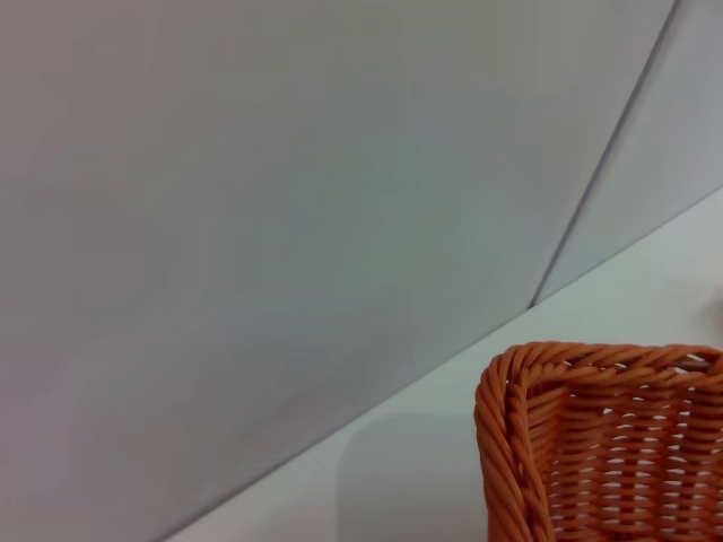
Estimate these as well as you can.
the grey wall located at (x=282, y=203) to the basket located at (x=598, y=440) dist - 14.3 centimetres.
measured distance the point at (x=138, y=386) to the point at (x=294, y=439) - 10.5 centimetres.
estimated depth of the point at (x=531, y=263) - 33.9 centimetres.
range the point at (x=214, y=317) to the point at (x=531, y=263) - 19.3 centimetres.
